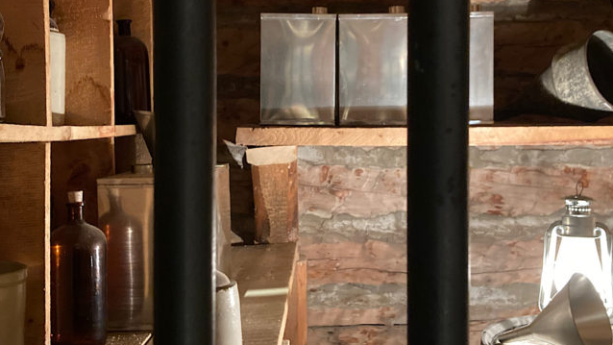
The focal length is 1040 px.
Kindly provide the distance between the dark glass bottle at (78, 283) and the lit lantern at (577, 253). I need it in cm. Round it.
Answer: Around 117 cm
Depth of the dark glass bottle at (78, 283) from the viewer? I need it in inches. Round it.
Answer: Around 69 in
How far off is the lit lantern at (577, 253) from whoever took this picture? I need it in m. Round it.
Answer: Around 2.36 m
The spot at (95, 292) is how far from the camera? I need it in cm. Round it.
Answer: Around 177 cm
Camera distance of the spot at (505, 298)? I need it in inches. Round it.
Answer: Around 109 in
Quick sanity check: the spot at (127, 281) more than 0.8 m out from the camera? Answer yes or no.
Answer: Yes
